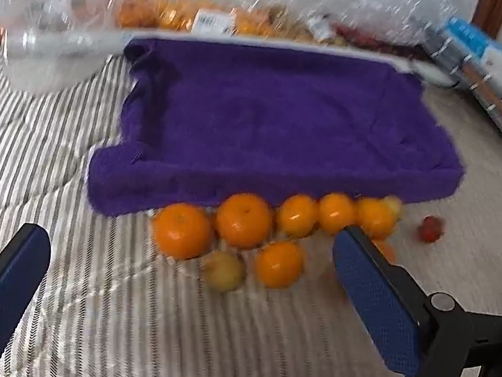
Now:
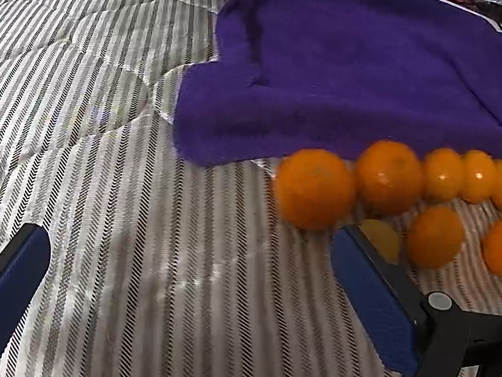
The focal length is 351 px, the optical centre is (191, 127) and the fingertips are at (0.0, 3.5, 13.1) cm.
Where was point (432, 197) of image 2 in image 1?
[288, 233]
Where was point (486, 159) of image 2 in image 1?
[343, 200]
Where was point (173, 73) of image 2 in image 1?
[94, 148]
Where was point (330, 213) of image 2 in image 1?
[189, 247]
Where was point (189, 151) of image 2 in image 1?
[98, 207]
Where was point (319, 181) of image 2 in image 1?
[183, 226]
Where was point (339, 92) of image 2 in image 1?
[229, 154]
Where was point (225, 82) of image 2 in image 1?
[120, 158]
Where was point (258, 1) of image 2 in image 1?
[171, 79]
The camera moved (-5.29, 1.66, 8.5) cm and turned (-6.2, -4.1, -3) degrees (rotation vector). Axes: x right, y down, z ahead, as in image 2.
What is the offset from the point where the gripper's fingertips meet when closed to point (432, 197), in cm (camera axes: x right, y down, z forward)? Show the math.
Same point in image 1: (288, 233)
Lens distortion: too large to triangulate
Depth: about 16.6 cm
Right of the camera: about 14.0 cm
Down from the camera: about 4.0 cm
From the fingertips = (right, down, depth) - fingertips = (14.0, 4.0, 16.6) - (0.0, 3.5, 13.1) = (14.0, 0.5, 3.5) cm
Would the fingertips close on that exact spot? no
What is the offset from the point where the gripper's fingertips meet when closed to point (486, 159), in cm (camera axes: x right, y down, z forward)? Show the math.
Same point in image 1: (343, 200)
Lens distortion: too large to triangulate
Depth: about 16.3 cm
Right of the camera: about 18.6 cm
Down from the camera: about 2.0 cm
From the fingertips = (right, down, depth) - fingertips = (18.6, 2.0, 16.3) - (0.0, 3.5, 13.1) = (18.6, -1.5, 3.2) cm
Would the fingertips close on that exact spot? no
